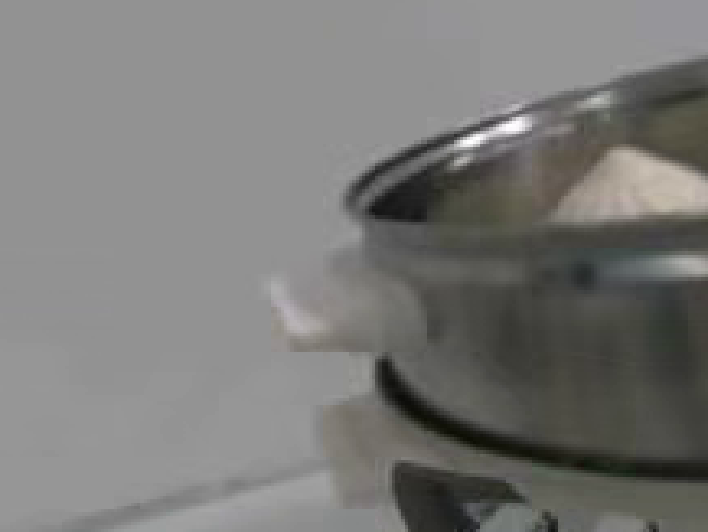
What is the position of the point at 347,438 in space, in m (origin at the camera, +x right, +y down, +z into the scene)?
(-0.005, 0.066, 0.425)

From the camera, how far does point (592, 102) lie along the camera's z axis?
1.720ft

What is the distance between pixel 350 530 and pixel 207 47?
0.304m

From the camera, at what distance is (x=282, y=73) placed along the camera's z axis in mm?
683

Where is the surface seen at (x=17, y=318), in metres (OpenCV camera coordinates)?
(-0.218, 0.034, 0.676)

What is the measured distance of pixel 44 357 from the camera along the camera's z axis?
2.248ft

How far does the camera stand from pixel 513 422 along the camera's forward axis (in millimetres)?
347

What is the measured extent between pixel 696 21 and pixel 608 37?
0.185 ft

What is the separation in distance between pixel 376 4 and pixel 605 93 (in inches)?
8.06

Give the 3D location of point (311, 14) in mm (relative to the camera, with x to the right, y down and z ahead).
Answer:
(-29, -157, 680)

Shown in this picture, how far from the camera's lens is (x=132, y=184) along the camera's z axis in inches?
26.59

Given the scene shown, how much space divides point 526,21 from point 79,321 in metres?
0.342

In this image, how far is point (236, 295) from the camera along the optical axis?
2.317 ft

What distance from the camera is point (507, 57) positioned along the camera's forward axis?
71.4 centimetres

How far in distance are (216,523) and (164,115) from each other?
0.260 meters

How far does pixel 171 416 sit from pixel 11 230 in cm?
16.3

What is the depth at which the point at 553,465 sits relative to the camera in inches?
13.22

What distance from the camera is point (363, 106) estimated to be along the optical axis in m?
0.699
